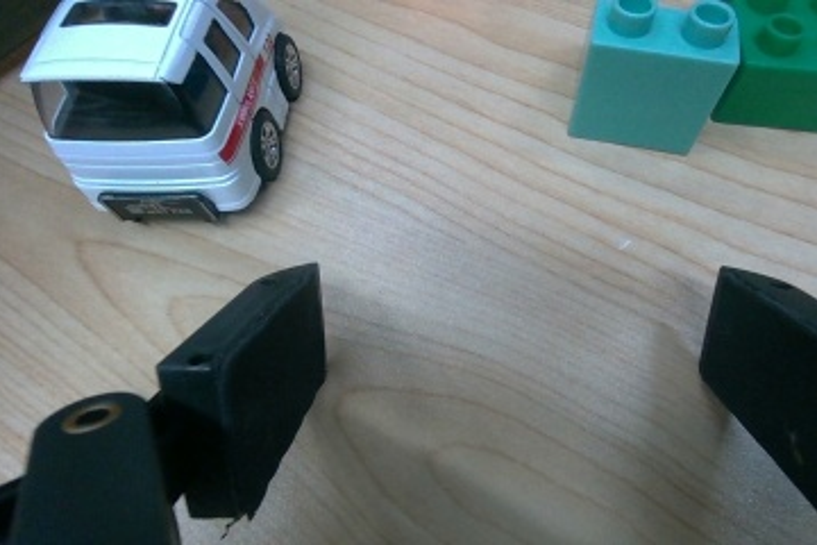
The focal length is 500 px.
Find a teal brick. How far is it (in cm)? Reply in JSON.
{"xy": [661, 62], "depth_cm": 10.6}
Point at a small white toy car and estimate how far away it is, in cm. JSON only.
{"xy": [162, 78], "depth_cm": 9.0}
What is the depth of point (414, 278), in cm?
11.2
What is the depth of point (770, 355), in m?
0.07
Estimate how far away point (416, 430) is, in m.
0.10
